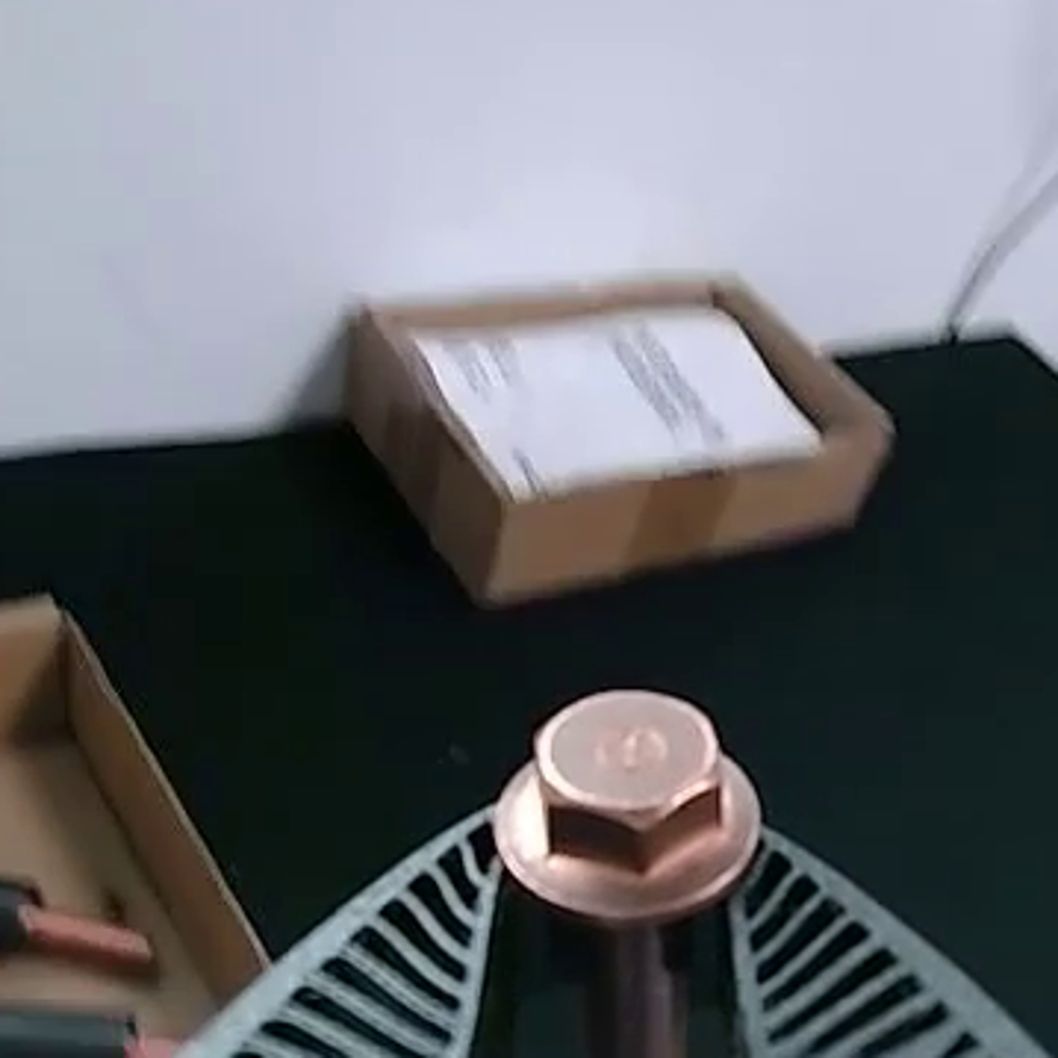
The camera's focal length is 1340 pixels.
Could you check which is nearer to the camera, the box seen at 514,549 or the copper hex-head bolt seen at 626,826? The copper hex-head bolt is nearer the lens.
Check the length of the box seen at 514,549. I'd guess 21.3 centimetres.
